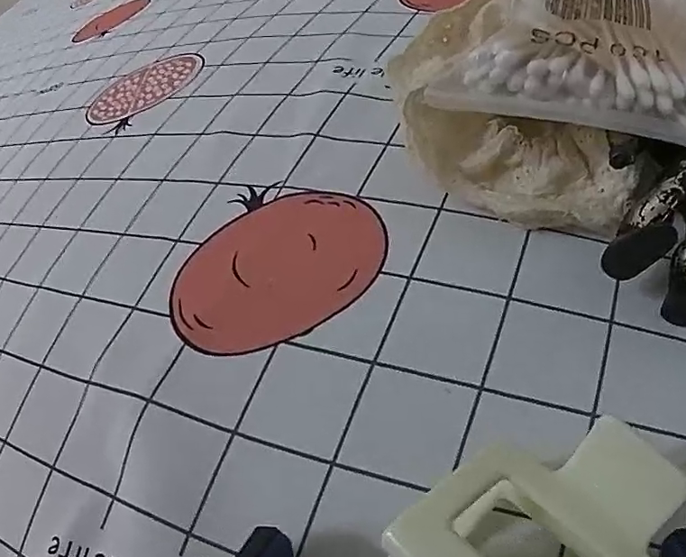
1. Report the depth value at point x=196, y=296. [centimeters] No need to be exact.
17 centimeters
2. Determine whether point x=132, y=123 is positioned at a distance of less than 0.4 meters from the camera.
yep
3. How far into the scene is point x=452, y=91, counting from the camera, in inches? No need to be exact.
6 inches
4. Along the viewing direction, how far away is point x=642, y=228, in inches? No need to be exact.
5 inches
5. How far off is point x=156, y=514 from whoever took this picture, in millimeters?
126 millimeters
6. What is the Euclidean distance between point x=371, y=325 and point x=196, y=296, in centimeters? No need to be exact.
6 centimeters
